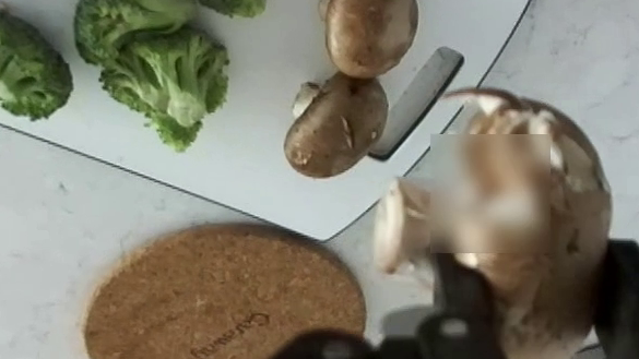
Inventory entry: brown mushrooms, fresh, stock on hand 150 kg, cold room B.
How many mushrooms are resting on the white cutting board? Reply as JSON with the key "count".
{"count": 2}
what is distance of the spot at (106, 182) to the camera
A rough figure will do. Spell it out.
four hundred fifty millimetres
The spot at (608, 11) and the mushroom at (574, 215): which of them is farther from the lens?
the spot at (608, 11)
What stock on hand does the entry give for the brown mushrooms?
150 kg
Please tell me the depth of the spot at (191, 331) as seen from the camera. A rough figure will do. Spell it out.
five hundred nineteen millimetres
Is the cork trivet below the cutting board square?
No, it's rounded.
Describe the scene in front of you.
You are looking down at a pale, marbled countertop with a white cutting board holding broccoli and brown mushrooms. A cork trivet lies next to the board. Another mushroom is close to your camera, by your dark gripper, and part of it is blurred.
